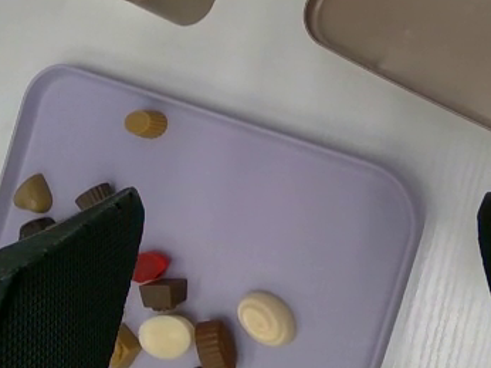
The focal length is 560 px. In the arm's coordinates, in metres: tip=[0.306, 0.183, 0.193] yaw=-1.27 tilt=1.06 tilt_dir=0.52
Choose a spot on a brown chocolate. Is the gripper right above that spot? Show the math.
Brown chocolate: pixel (217, 351)
Spot straight below the gripper: (428, 212)
Gap right in the picture ≈ -0.121 m
Gap up in the picture ≈ -0.081 m
Picture right, in the arm's axes = (cos(yaw), sin(yaw)) = (cos(-1.27), sin(-1.27)) = (0.296, -0.955)
Picture up, in the arm's axes = (-sin(yaw), cos(yaw)) = (0.955, 0.296)
Move = gap right × picture right + gap up × picture up = -0.121 × (0.296, -0.955) + (-0.081) × (0.955, 0.296) = (-0.113, 0.092) m
Goal = tip + move = (0.306, 0.183) + (-0.113, 0.092) = (0.193, 0.275) m
Length of the move = √((-0.113)² + 0.092²) = 0.146 m
Lined up (within 0.02 m)? 0.146 ≥ 0.02, so no
